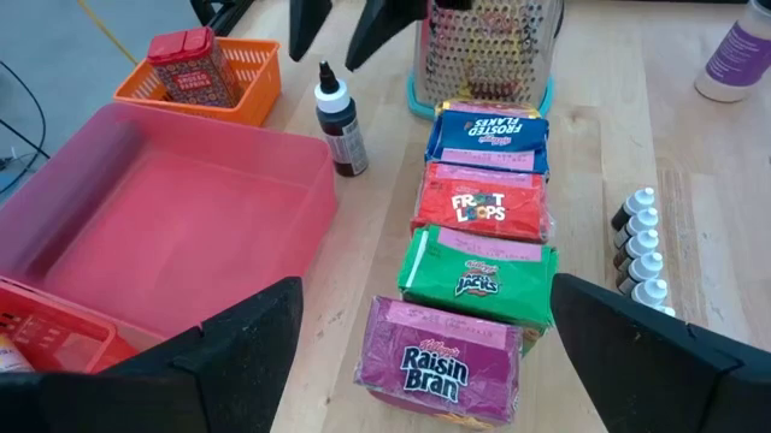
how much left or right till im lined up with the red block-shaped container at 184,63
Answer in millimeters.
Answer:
Best guess: 219 millimeters left.
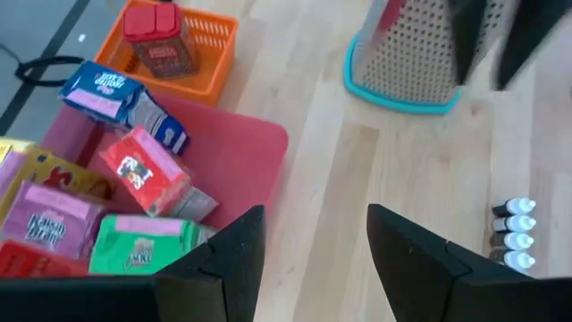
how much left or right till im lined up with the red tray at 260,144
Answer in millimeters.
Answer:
Best guess: 44 millimeters left.
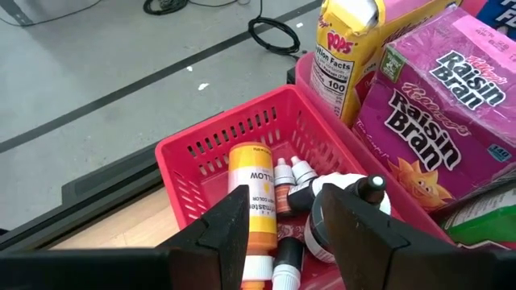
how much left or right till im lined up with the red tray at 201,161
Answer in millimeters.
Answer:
Best guess: 56 millimeters left.
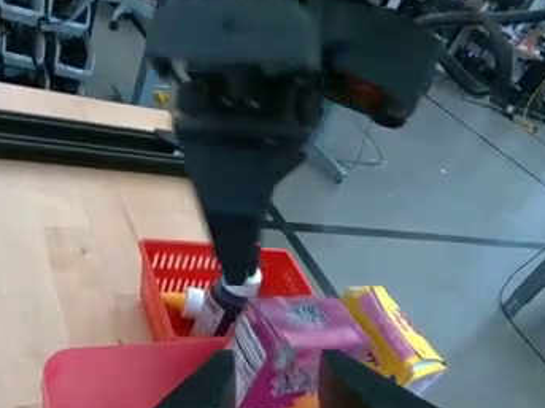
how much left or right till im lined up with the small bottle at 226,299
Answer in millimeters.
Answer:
Best guess: 10 millimeters left.
